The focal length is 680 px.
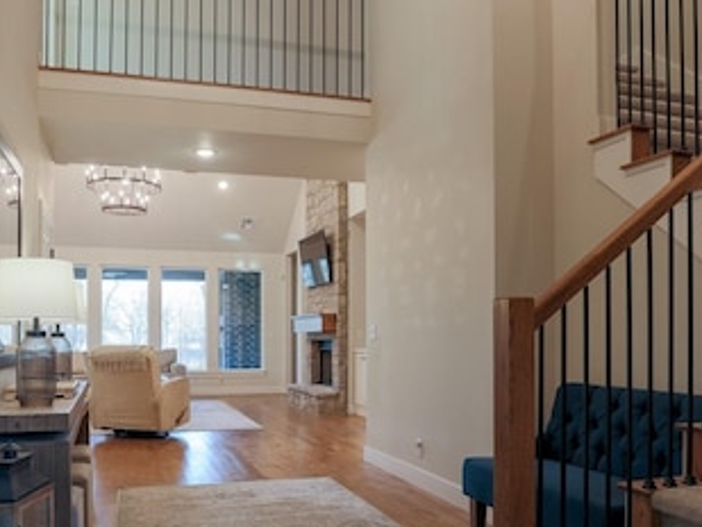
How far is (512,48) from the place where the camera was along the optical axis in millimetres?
4056

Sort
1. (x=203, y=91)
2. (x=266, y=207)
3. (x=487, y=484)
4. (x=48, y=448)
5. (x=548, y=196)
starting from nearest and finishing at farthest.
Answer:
1. (x=48, y=448)
2. (x=487, y=484)
3. (x=548, y=196)
4. (x=203, y=91)
5. (x=266, y=207)

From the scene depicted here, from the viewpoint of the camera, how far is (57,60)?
680 cm

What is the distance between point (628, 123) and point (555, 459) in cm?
194

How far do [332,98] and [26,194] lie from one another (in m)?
2.55

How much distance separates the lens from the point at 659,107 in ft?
15.0

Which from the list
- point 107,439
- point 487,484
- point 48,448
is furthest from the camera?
point 107,439

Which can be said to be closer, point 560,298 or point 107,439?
point 560,298

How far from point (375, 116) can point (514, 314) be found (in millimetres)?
3884

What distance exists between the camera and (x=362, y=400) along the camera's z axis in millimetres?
8790

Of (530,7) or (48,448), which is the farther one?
(530,7)

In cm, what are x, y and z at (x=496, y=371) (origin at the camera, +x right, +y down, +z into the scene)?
(45, 34, 210)

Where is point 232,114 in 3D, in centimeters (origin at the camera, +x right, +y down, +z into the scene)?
(-94, -114, 544)

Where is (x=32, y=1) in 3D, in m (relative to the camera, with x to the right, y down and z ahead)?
(-2.15, -1.74, 4.70)

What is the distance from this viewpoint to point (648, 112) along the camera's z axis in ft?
14.5

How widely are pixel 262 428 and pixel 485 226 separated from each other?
4.48 metres

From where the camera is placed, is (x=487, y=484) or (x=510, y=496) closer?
(x=510, y=496)

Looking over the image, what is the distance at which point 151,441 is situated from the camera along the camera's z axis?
662cm

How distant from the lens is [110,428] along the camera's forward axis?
6.79 meters

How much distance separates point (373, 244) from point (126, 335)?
23.9 feet

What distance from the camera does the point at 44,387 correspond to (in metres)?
2.77

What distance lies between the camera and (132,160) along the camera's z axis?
6.28 metres

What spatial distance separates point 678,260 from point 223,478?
337 centimetres
